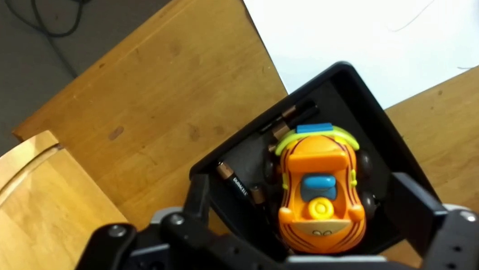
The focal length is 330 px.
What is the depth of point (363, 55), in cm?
31.1
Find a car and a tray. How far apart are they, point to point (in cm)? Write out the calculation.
Car: at (316, 152), depth ~ 27.0 cm
Tray: at (343, 66), depth ~ 26.4 cm
Offset in the image plane ~ 7.2 cm
Depth offset = 27.0 - 26.4 = 0.6 cm
Straight-line distance = sqrt(offset in the image plane**2 + depth offset**2) = sqrt(7.2**2 + 0.6**2) = 7.2 cm
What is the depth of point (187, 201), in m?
0.132
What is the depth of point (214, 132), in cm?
34.3
